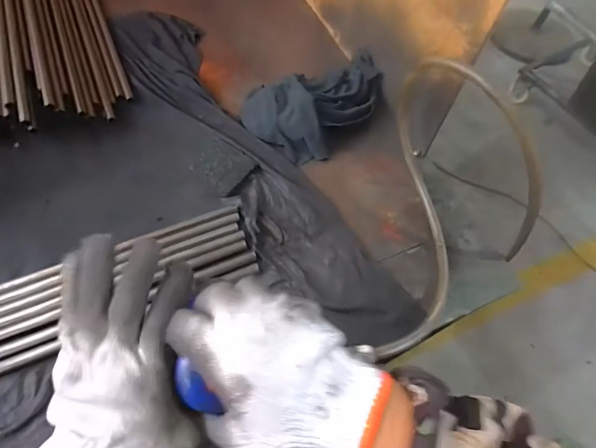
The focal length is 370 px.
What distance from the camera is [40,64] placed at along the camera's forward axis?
0.559 m

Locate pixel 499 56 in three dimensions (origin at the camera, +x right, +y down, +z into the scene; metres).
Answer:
(0.971, -0.808, 1.801)

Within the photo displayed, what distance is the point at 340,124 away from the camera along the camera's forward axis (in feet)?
1.826

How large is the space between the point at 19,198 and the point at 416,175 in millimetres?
550

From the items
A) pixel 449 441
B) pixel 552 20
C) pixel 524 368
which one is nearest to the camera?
pixel 449 441

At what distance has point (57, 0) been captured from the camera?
668 millimetres

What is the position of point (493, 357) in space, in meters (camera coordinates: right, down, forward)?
(0.557, 0.379, 1.066)

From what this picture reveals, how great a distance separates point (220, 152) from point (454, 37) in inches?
13.26

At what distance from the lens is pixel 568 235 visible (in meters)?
1.405

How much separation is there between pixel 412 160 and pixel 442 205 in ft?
0.252

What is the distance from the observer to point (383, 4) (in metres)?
0.548

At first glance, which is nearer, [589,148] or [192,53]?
[192,53]

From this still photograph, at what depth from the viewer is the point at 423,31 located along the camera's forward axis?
48.2 centimetres

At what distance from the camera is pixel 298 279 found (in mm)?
472

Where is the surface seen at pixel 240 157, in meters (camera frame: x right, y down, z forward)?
(-0.083, -0.096, 0.545)

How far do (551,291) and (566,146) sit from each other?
611mm

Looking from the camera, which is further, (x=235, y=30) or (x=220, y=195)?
(x=235, y=30)

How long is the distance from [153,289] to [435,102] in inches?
16.48

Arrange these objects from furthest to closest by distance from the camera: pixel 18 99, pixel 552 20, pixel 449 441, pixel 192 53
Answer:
1. pixel 552 20
2. pixel 192 53
3. pixel 18 99
4. pixel 449 441

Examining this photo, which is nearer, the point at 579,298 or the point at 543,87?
the point at 579,298

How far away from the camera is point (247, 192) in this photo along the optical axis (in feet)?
1.730

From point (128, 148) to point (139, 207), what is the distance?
0.113 meters

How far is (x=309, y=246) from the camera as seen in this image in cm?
49.7
